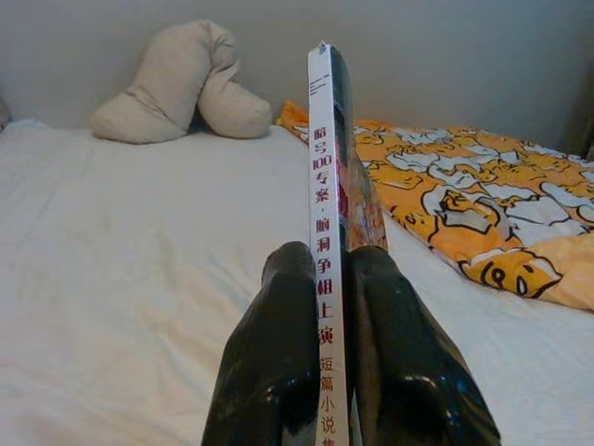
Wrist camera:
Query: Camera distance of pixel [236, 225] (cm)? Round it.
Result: 56
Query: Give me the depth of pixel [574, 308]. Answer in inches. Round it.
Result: 18
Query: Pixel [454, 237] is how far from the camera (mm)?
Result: 556
